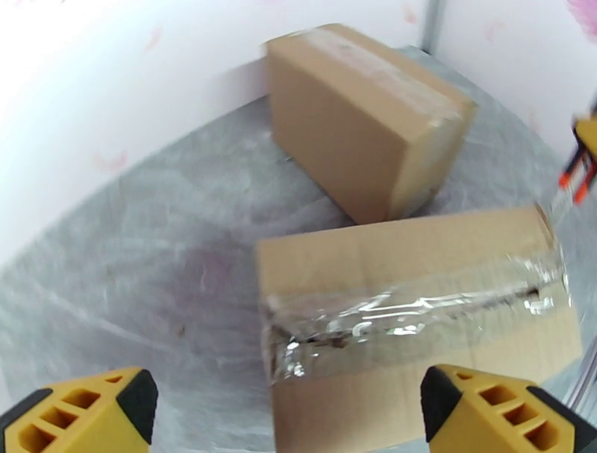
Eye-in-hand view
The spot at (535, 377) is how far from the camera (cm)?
13.8
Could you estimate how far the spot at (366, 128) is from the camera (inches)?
10.5
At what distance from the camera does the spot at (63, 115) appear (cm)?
31.6
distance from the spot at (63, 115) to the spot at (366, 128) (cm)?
39.2
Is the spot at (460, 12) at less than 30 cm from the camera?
no
